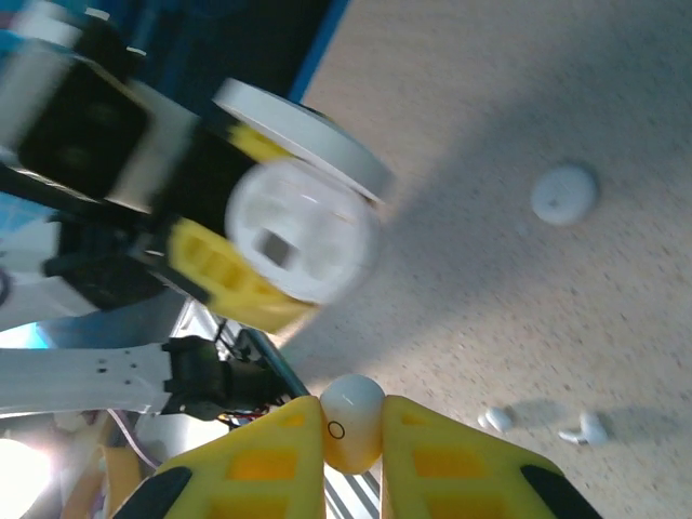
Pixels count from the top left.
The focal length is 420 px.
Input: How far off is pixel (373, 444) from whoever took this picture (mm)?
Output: approx. 86 millimeters
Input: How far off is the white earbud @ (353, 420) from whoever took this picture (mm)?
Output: approx. 83 millimeters
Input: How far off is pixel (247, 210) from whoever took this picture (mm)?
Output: approx. 152 millimeters
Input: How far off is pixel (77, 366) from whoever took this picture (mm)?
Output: approx. 414 millimeters
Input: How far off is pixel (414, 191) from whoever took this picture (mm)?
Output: approx. 476 millimeters
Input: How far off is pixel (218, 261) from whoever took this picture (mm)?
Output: approx. 159 millimeters
